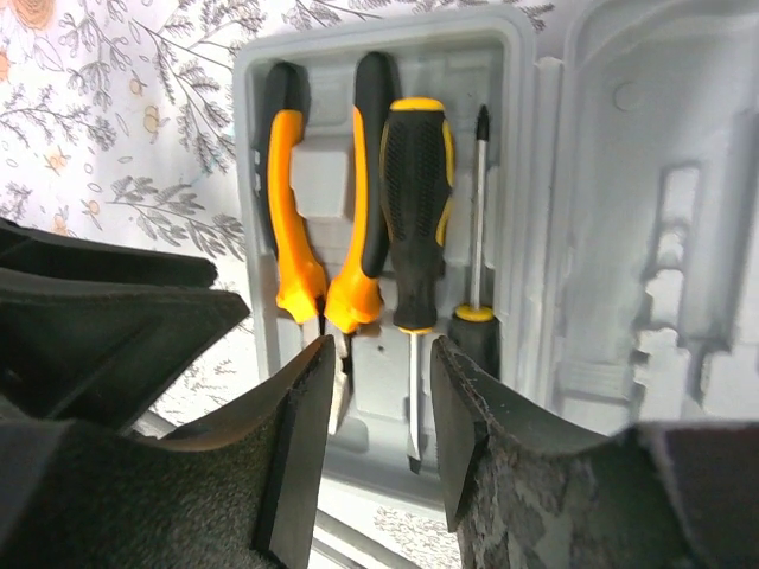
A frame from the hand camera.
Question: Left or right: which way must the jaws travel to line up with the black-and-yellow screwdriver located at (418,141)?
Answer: Right.

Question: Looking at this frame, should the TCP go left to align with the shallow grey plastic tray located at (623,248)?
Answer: No.

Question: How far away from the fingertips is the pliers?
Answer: 4.5 centimeters.

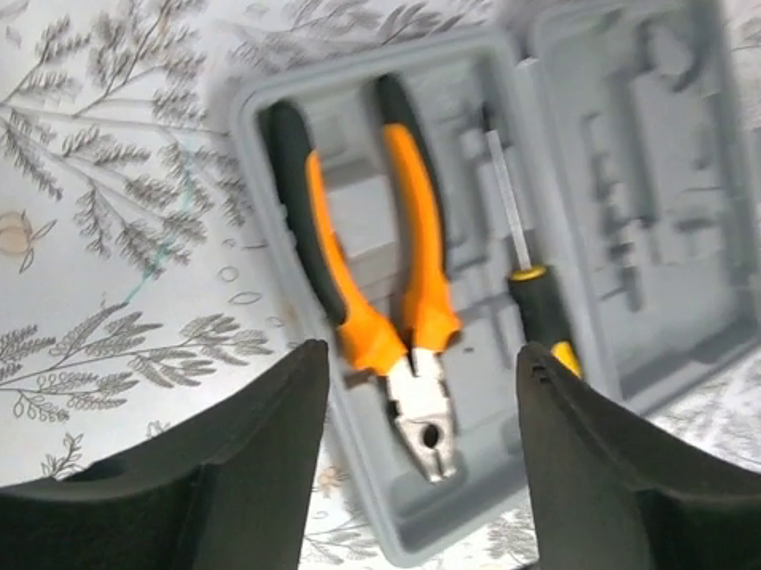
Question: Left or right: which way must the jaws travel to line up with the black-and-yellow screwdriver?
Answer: Right.

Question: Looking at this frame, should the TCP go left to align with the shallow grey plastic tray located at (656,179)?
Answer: No.

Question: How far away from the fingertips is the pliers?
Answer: 8.8 centimeters.

